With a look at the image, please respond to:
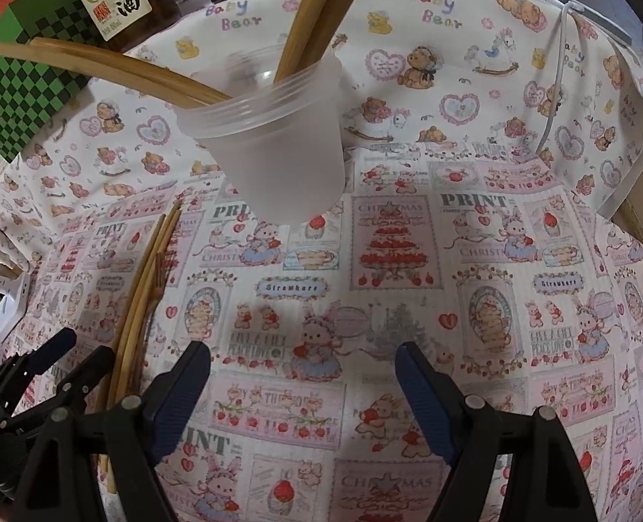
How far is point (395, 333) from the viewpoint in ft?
0.459

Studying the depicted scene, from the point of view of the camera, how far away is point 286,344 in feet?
0.482

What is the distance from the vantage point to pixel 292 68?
9.8 centimetres

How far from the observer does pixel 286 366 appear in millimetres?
140

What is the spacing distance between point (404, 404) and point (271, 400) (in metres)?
0.068

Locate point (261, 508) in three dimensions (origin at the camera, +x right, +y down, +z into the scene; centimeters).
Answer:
(-2.8, 12.6, 9.8)

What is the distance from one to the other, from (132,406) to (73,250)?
31.5 centimetres

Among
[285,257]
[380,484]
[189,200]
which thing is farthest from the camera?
[189,200]

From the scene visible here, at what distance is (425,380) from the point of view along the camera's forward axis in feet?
0.274

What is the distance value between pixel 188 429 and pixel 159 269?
122 millimetres

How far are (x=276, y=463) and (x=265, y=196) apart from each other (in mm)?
153

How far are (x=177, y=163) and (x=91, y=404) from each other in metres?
0.232

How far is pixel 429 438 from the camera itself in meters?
0.072

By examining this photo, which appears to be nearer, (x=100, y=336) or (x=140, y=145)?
(x=100, y=336)

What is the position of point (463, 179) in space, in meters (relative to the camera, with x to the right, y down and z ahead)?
(0.109, -0.062, 0.187)

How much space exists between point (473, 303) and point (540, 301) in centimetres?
4.8

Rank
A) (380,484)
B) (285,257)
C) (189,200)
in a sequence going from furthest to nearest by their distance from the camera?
1. (189,200)
2. (285,257)
3. (380,484)

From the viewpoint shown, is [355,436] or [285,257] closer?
[355,436]

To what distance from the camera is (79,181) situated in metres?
0.229

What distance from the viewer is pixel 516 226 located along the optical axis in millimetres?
159

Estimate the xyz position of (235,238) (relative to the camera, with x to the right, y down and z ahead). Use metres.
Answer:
(-0.062, -0.017, 0.195)

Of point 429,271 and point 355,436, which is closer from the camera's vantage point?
point 355,436

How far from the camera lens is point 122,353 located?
153 mm
